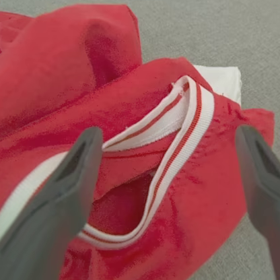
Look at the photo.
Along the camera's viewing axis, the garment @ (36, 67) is thirteen centimetres out.
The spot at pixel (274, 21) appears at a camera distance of thirty-six centimetres.
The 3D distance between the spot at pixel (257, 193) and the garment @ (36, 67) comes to ten centimetres.
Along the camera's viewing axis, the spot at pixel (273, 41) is thirty-four centimetres out.
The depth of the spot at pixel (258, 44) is thirty-three centimetres.
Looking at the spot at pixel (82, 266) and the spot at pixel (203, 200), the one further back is the spot at pixel (203, 200).
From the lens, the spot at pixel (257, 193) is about nine centimetres away.
